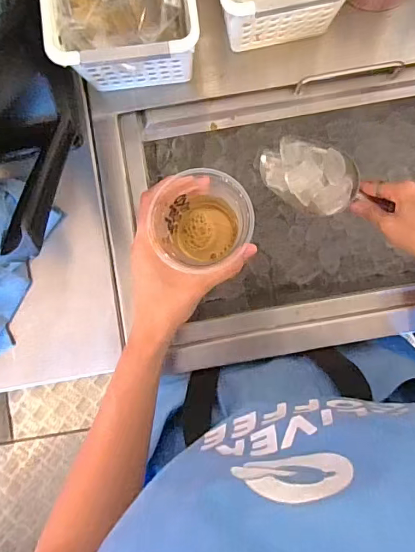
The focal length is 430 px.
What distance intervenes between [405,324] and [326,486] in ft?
1.17

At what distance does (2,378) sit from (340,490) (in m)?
0.40

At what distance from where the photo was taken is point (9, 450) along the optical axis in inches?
53.88

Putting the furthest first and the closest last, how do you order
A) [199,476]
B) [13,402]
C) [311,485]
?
[13,402]
[199,476]
[311,485]

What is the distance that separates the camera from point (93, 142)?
0.48 meters

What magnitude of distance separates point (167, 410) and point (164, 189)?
9.14 inches

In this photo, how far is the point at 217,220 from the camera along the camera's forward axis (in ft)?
1.56

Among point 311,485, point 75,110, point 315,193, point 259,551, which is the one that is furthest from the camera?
point 315,193

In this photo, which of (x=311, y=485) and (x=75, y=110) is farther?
(x=75, y=110)

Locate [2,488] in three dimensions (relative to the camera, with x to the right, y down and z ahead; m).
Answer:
(-0.578, 0.585, 1.364)

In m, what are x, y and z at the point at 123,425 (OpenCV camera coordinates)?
(-0.068, 0.120, 0.387)

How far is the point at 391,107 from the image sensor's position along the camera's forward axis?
67.5 centimetres

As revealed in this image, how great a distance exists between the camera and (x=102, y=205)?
0.49 metres

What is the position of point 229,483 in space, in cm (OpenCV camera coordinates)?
(1.2, 10.6, 24.7)

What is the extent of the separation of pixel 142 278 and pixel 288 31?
0.993 feet

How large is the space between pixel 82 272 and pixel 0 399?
1.04 m

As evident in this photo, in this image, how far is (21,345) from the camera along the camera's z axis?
0.51 metres

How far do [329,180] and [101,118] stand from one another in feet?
0.93

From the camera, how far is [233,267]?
0.40 metres

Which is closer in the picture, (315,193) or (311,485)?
(311,485)

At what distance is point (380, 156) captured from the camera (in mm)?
713

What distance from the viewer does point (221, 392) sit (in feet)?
1.48

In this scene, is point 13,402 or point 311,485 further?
point 13,402
